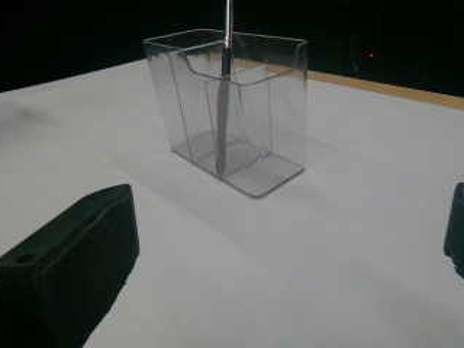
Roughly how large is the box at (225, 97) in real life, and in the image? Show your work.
Physical size ≈ 12.0 cm
Endpoints: (225, 35), (225, 181)
Size in the image = 181 − 35 = 146 px
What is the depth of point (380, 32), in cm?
196.1
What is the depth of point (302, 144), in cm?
24.6
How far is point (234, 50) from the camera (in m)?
0.264
